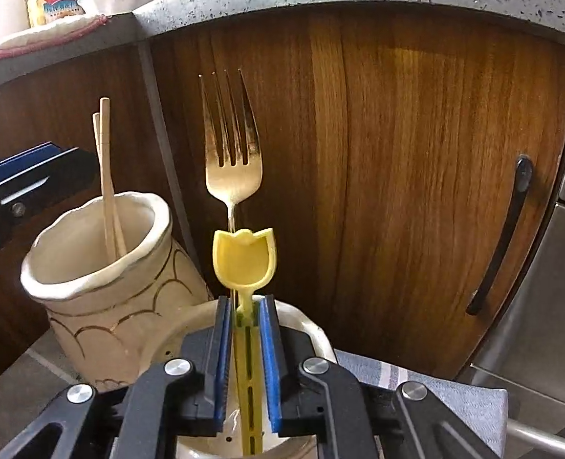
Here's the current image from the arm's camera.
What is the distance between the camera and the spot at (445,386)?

about 20.3 cm

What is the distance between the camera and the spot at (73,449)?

about 4.1 cm

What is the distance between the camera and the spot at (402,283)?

about 30.5 cm

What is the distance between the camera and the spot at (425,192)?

about 24.4 cm

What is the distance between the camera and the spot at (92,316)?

about 11.0 cm

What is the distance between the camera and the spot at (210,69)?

about 31.3 cm

